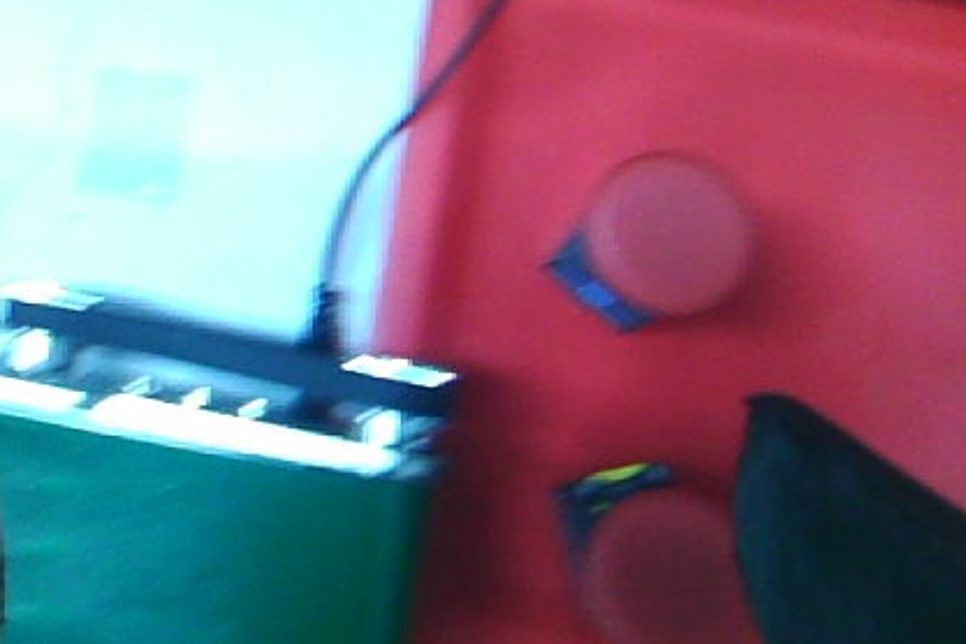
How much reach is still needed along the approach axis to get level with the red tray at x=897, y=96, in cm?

The red tray at x=897, y=96: 22.7 cm.

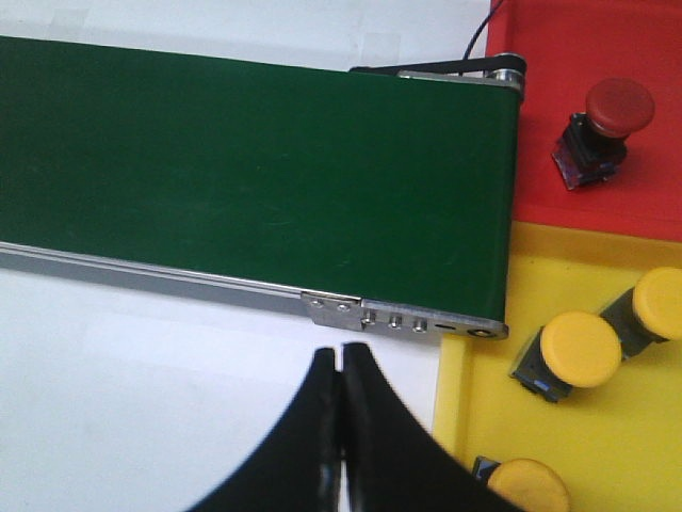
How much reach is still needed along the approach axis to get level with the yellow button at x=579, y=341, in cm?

The yellow button at x=579, y=341: 13.4 cm.

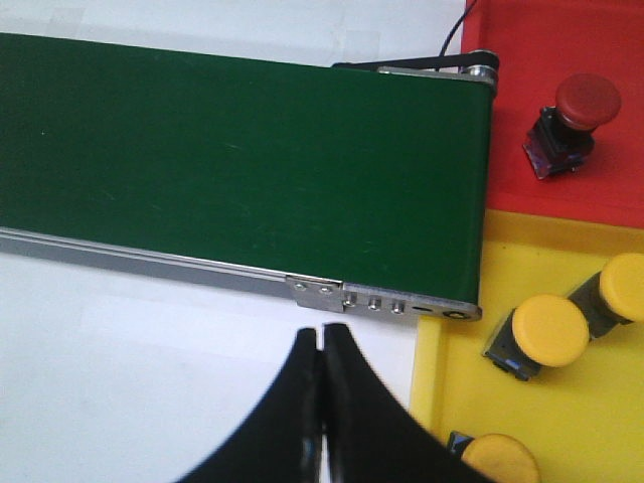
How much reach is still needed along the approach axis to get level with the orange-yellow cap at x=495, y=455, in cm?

The orange-yellow cap at x=495, y=455: 9.1 cm.

